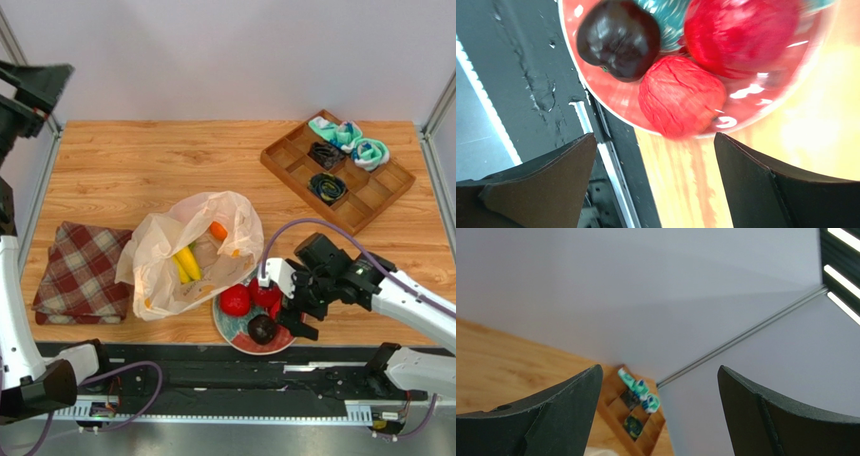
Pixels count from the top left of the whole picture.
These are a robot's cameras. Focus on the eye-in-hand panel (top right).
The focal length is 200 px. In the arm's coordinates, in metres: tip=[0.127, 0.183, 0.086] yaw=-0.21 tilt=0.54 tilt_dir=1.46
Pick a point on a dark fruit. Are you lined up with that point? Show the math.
Dark fruit: pixel (618, 38)
Going straight down, the gripper lands at: (655, 129)
Error right in the image ≈ -0.026 m
Error up in the image ≈ 0.068 m
Image right, in the arm's axes = (cos(yaw), sin(yaw)) = (cos(-0.21), sin(-0.21)) = (0.978, -0.208)
Image up, in the arm's axes = (-sin(yaw), cos(yaw)) = (0.208, 0.978)
Move = error right × image right + error up × image up = -0.026 × (0.978, -0.208) + 0.068 × (0.208, 0.978) = (-0.011, 0.072) m
New position = tip + move = (0.127, 0.183) + (-0.011, 0.072) = (0.116, 0.255) m
Distance to move = √((-0.011)² + 0.072²) = 0.073 m
Lined up (within 0.02 m)? 0.073 ≥ 0.02, so no
